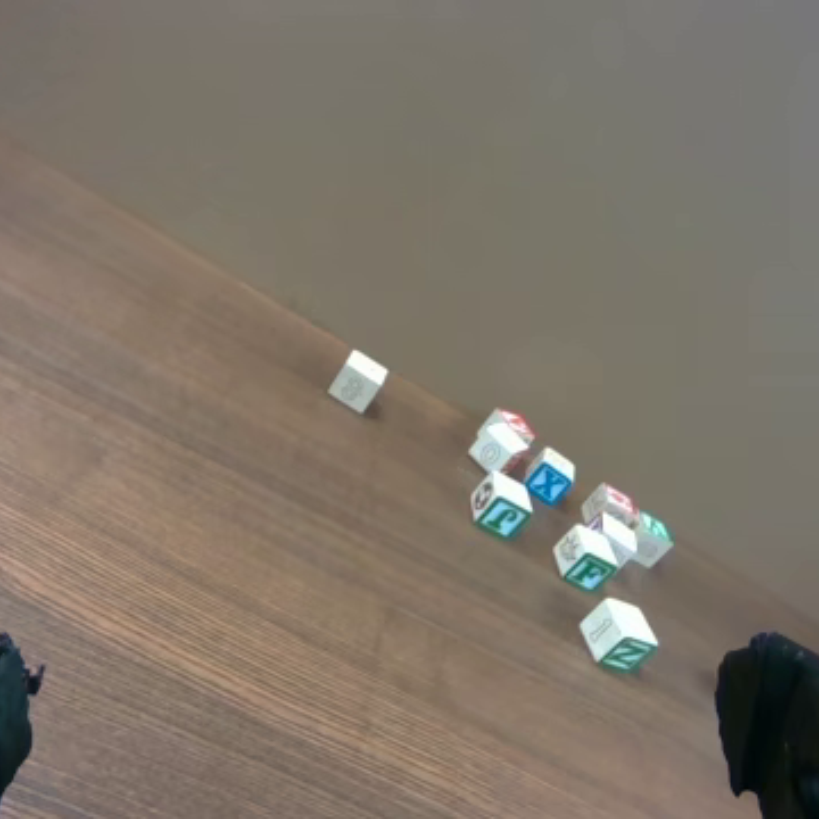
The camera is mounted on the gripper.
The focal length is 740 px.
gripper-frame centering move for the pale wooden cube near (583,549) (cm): right: 13.6; down: 23.9
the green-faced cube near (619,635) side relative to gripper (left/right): right
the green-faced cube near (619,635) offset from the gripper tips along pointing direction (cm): 27.4
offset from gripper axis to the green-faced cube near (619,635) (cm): right: 14.2; down: 24.9
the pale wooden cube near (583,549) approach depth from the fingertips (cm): 34.7
